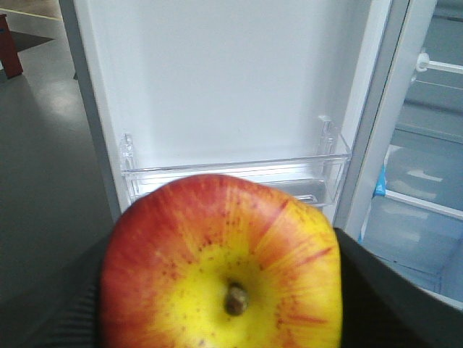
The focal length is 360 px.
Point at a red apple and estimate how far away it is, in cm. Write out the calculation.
Position in the image: (221, 269)
Edge pixels: (104, 261), (338, 261)
Size in the image = 338 - 104 = 234 px
Physical size: about 5.7 cm
Depth = focal length * physical size / size in the image = 360 * 5.7 / 234 = 8.8 cm
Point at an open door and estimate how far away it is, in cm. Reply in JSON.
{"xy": [231, 80], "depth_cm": 45.6}
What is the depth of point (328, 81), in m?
0.456
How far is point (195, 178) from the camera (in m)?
0.094
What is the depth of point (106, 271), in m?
0.086
